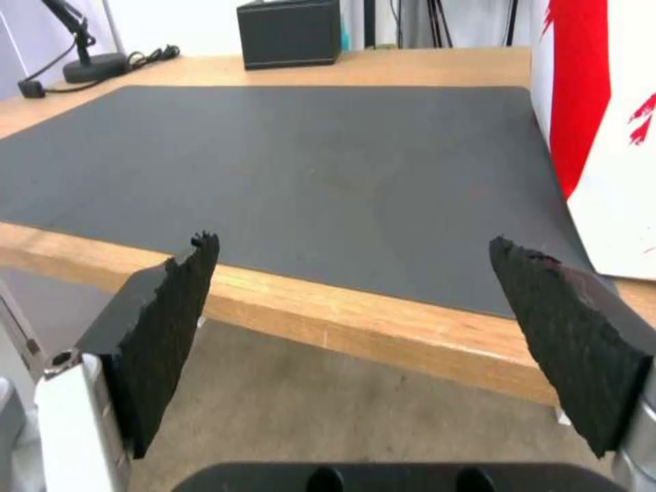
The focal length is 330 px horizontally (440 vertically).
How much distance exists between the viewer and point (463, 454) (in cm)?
96.6

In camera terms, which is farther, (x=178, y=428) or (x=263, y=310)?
(x=178, y=428)

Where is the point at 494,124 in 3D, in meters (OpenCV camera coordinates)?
(0.223, -0.127, 0.452)

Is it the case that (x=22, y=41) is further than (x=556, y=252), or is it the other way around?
(x=22, y=41)

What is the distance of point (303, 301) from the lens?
266mm

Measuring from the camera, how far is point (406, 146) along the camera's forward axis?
429mm

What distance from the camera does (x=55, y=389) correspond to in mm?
69

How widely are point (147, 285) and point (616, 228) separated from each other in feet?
0.93

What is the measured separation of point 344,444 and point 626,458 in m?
1.01

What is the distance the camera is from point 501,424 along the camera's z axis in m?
1.02

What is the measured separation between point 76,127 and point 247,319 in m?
0.52

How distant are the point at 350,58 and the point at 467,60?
243 mm

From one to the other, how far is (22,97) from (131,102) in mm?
309

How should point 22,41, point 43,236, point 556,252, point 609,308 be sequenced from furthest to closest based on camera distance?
point 22,41
point 43,236
point 556,252
point 609,308

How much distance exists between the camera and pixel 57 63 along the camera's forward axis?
1.05m

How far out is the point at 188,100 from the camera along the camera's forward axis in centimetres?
62.9

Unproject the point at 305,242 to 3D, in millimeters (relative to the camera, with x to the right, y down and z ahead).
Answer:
(-23, -5, 315)

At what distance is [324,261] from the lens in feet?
0.97

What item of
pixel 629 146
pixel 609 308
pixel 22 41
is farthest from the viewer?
pixel 22 41

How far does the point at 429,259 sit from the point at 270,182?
20.0 cm

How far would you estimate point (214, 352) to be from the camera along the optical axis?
127.9 cm

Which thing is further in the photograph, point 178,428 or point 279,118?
point 178,428

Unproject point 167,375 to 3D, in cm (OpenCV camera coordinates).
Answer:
(-4.5, 2.6, 9.4)
